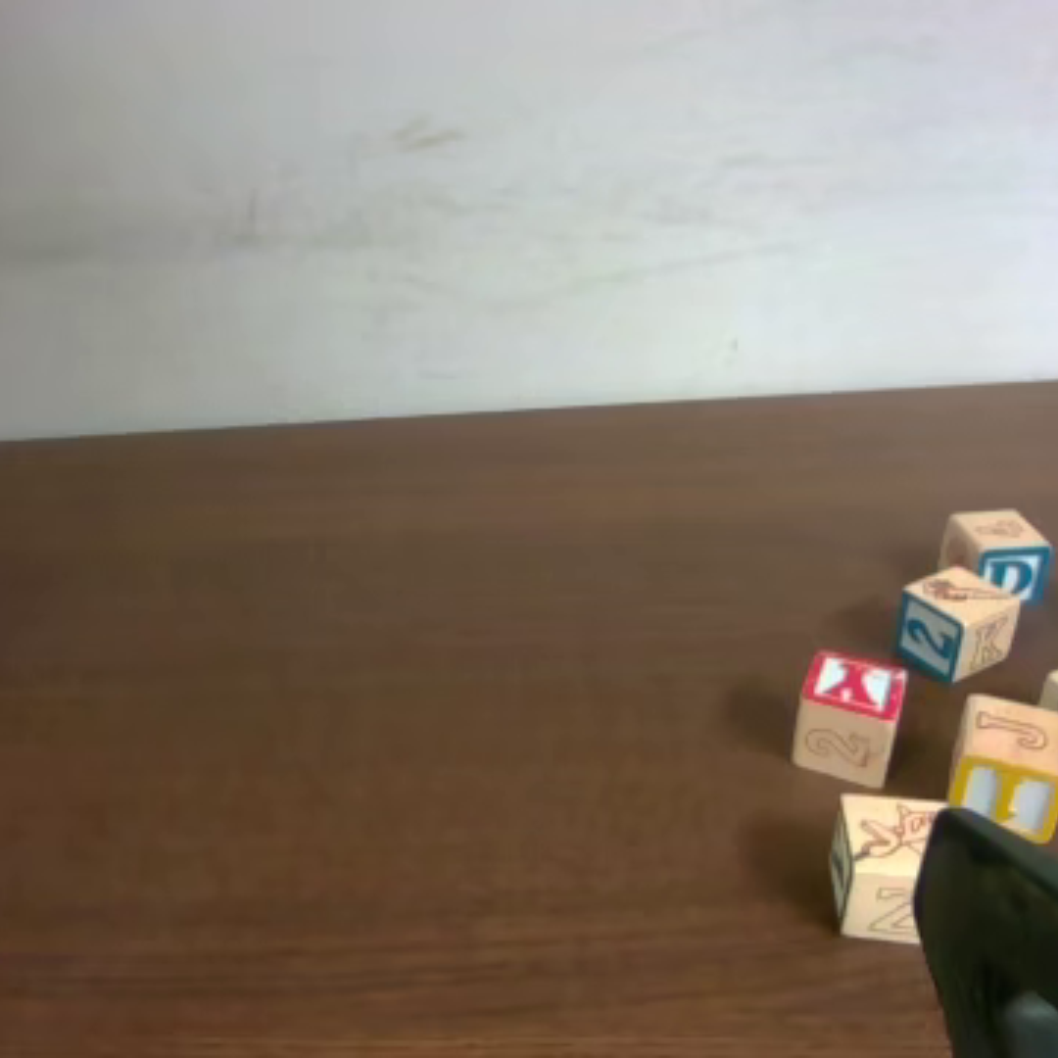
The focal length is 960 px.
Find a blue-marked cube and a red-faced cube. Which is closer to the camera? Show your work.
Blue-marked cube: pixel (994, 542), depth ≈ 39.7 cm
Red-faced cube: pixel (856, 689), depth ≈ 32.6 cm
Comparison: 32.6 < 39.7
Closer: red-faced cube
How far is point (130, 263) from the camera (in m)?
0.593
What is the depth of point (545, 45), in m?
0.524
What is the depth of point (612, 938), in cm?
28.5
